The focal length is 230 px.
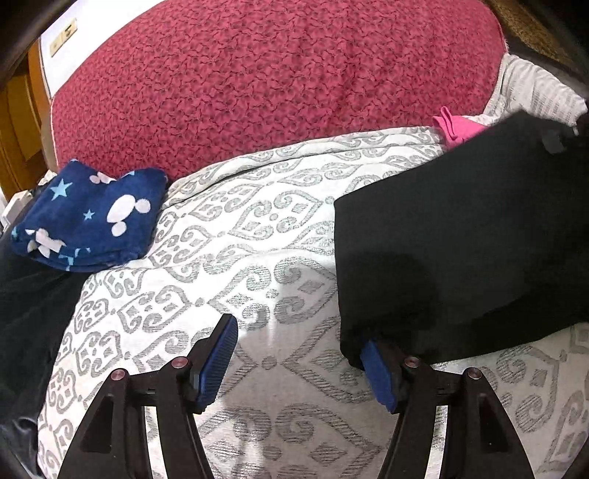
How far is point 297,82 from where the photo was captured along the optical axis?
311 mm

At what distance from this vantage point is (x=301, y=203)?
0.864ft

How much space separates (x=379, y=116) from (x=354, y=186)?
22.0 cm

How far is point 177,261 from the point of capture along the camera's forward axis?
0.260 meters

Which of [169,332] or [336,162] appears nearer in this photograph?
[169,332]

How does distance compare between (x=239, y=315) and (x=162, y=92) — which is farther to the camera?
(x=162, y=92)

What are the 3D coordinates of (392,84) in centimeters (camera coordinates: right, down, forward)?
(18.2, -31.9, 30.3)

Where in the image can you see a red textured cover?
[276, 74]

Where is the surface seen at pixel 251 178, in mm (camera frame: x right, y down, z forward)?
(-68, -121, 333)

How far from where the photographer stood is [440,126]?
29.5 cm

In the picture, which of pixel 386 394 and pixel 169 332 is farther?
pixel 169 332

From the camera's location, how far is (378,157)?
11.72 inches

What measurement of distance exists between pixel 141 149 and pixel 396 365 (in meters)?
0.537

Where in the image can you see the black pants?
(460,243)

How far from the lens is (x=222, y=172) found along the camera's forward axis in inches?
13.86

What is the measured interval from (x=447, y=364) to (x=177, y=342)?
0.209m

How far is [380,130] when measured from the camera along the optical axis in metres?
0.357

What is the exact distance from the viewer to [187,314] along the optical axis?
18.9 cm

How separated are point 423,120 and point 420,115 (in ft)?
0.040
